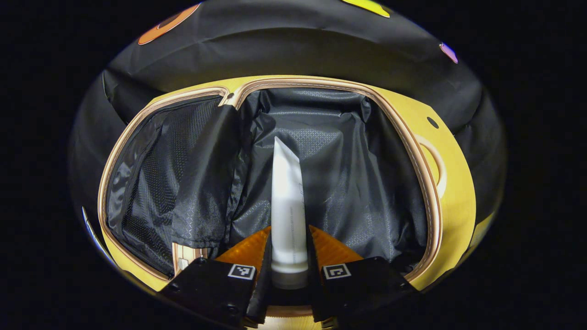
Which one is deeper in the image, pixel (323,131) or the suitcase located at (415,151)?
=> pixel (323,131)
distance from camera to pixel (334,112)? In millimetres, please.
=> 217 millimetres
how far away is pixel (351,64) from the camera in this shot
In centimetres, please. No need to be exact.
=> 27 centimetres
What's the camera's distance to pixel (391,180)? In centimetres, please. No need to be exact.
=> 15 centimetres
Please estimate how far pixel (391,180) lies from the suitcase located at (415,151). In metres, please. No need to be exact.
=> 0.05 metres
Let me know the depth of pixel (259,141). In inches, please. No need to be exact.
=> 7 inches
